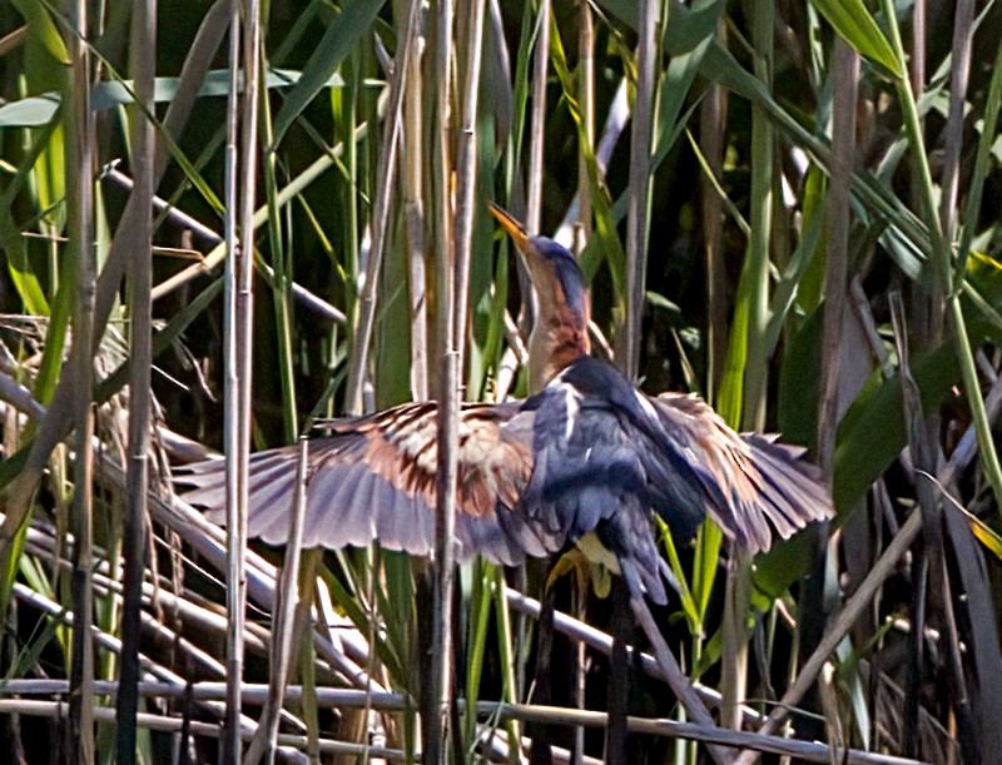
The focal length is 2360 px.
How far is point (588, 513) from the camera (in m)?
1.443
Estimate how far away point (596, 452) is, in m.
1.488
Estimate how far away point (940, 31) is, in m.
1.781
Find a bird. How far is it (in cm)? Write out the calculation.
Pixel: (537, 460)
Opposite edges: (182, 470), (803, 455)
Apparent size = sqrt((803 - 182)^2 + (470 - 455)^2) = 621 px
Real size ≈ 39.0 cm
Depth = focal length * real size / apparent size = 2360 * 39.0 / 621 = 148.2 cm
